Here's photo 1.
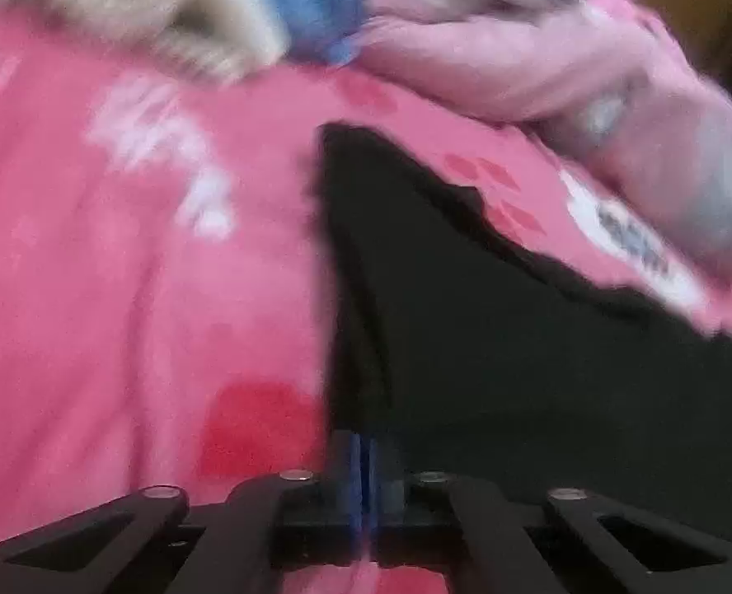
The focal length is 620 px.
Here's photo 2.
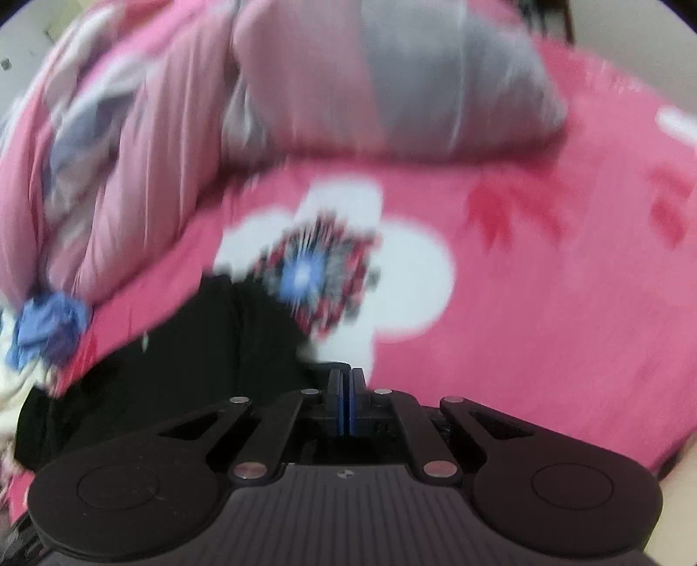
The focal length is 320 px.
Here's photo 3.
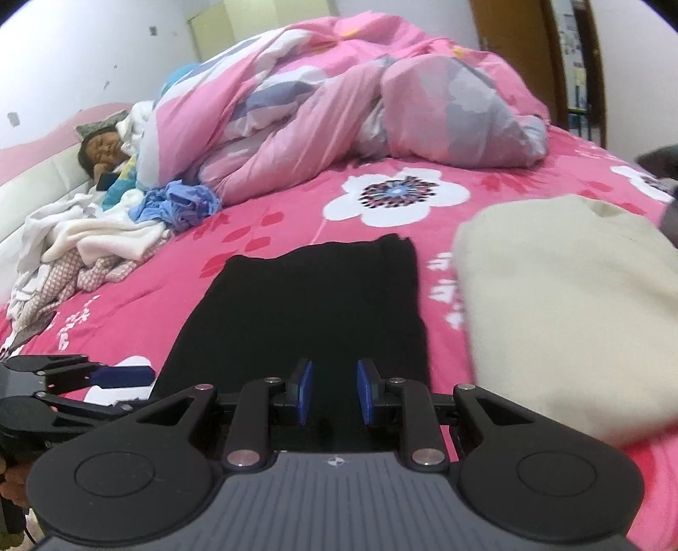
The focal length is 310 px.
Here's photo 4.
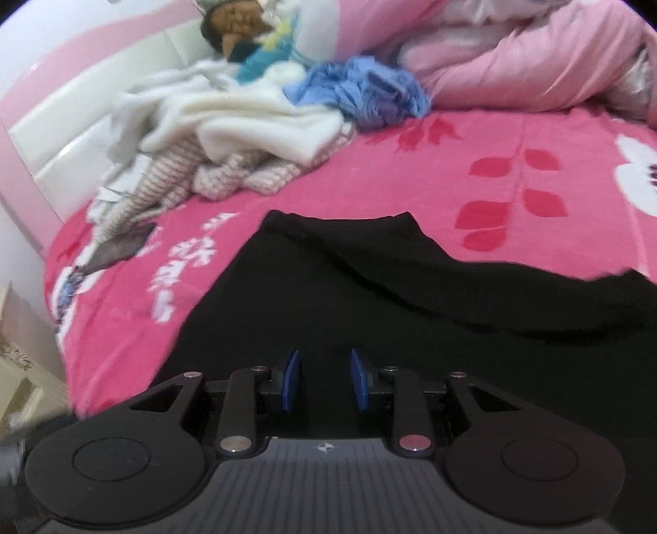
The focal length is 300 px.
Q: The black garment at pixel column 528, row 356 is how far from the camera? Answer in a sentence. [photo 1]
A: The black garment at pixel column 528, row 356 sits about 29.0 cm away.
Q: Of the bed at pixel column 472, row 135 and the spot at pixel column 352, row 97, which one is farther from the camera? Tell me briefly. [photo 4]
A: My answer is the spot at pixel column 352, row 97.
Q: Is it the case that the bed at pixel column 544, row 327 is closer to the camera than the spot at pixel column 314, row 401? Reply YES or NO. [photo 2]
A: NO
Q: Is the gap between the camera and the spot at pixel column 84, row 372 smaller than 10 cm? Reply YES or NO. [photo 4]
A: NO
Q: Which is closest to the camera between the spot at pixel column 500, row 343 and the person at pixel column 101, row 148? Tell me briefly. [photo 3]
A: Closer: the spot at pixel column 500, row 343
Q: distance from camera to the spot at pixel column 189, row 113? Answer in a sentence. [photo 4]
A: The spot at pixel column 189, row 113 sits about 34.1 cm away.
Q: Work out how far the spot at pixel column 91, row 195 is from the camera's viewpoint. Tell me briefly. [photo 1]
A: I'd say 22.1 cm.
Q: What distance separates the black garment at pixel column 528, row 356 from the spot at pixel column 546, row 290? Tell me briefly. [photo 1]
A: My estimate is 8.6 cm.
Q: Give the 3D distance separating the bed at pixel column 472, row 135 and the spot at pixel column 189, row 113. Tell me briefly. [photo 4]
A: Straight line: 37.9 cm.
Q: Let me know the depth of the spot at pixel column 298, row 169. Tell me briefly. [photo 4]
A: Estimated at 37.1 cm.
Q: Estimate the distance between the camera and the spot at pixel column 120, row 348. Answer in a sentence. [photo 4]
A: The spot at pixel column 120, row 348 sits about 24.1 cm away.
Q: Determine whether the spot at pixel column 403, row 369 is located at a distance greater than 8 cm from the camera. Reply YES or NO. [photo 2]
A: YES
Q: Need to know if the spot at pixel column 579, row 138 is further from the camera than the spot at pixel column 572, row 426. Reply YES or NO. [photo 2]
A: YES
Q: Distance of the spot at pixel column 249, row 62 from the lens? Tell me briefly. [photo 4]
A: 55.7 cm or so.
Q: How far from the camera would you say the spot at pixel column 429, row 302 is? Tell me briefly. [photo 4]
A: Approximately 18.5 cm.
